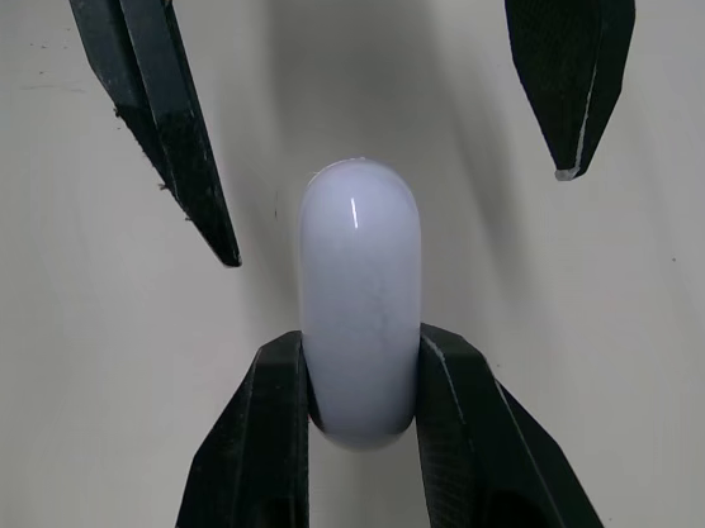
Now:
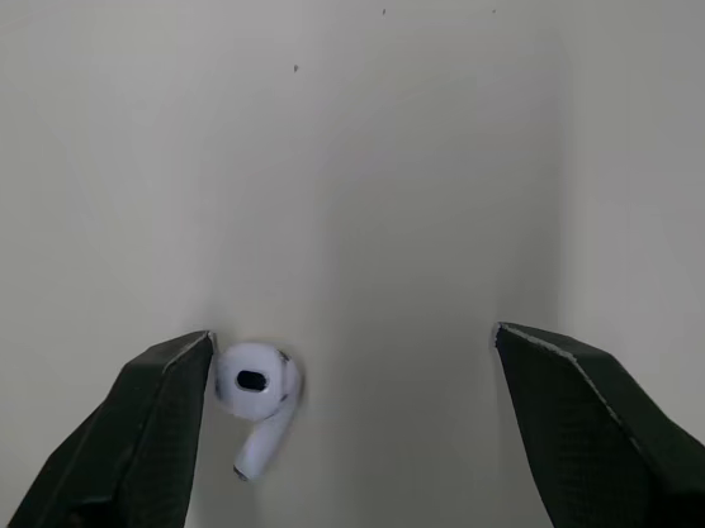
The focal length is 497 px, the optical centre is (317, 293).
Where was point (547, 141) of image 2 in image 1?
out of view
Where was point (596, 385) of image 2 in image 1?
on the gripper
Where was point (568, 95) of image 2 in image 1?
out of view
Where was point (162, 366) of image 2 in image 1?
on the gripper
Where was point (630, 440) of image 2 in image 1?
on the gripper
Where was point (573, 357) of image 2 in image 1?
on the gripper
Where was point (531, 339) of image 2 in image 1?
on the gripper
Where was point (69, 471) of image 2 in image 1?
on the gripper
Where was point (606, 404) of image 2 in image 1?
on the gripper
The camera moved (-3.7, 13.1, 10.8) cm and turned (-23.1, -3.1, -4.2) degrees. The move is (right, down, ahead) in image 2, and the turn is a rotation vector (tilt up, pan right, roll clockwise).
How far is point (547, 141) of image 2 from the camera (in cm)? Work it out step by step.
Same point in image 1: out of view, so can't triangulate
Depth ≈ 9.5 cm
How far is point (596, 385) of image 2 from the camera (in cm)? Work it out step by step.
Same point in image 1: it moves with the camera, so can't triangulate
Depth ≈ 6.8 cm
